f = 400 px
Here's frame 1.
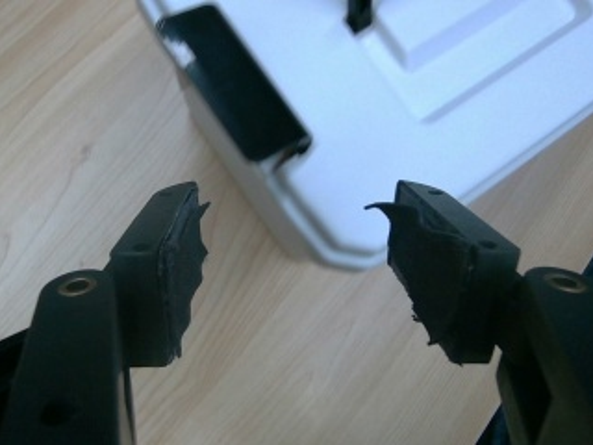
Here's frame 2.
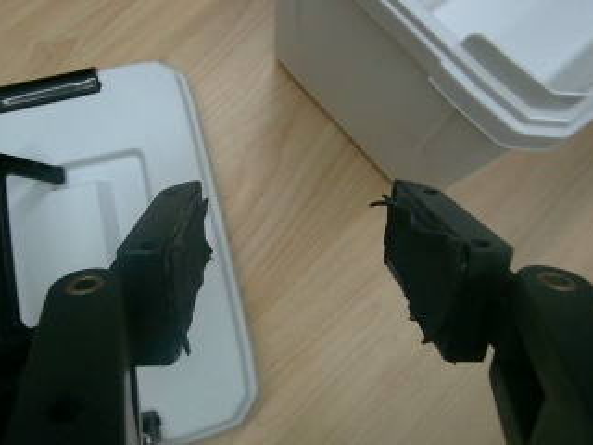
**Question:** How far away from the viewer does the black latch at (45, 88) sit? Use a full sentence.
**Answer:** The black latch at (45, 88) has a depth from the camera of 0.248 metres.

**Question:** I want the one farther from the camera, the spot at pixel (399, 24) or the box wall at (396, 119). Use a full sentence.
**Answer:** Given the spot at pixel (399, 24) and the box wall at (396, 119), the farther one from the lens is the box wall at (396, 119).

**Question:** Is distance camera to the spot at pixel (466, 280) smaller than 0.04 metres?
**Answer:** no

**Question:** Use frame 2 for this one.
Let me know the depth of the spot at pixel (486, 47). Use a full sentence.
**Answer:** The camera's distance to the spot at pixel (486, 47) comes out to 0.151 metres.

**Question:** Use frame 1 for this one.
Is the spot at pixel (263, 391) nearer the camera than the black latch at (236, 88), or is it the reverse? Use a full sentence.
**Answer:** Of the spot at pixel (263, 391) and the black latch at (236, 88), the lower depth value goes to the black latch at (236, 88).

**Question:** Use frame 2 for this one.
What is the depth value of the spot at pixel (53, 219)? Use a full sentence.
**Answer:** The camera depth at the spot at pixel (53, 219) is 0.234 metres.

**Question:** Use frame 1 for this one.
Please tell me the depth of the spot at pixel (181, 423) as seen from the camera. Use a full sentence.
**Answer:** In camera coordinates, the spot at pixel (181, 423) has a depth of 0.267 metres.

